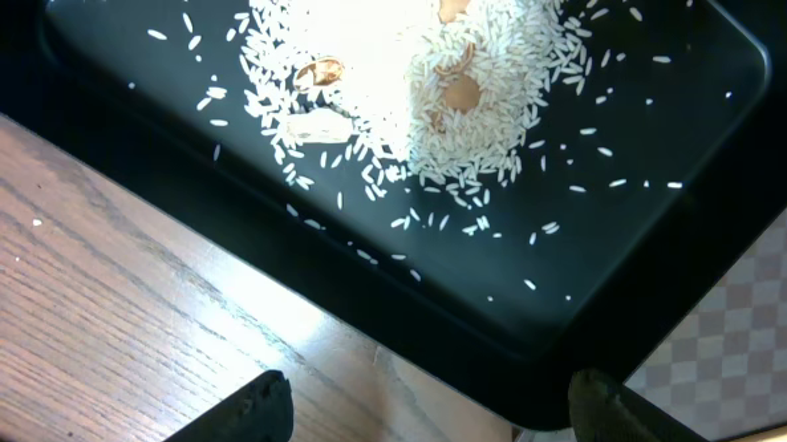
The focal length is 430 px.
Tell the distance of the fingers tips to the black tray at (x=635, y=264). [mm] I'd put it at 136 millimetres.
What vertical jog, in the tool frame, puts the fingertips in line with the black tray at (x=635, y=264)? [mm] Move 22 millimetres down.
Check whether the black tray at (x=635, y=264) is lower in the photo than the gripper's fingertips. No.
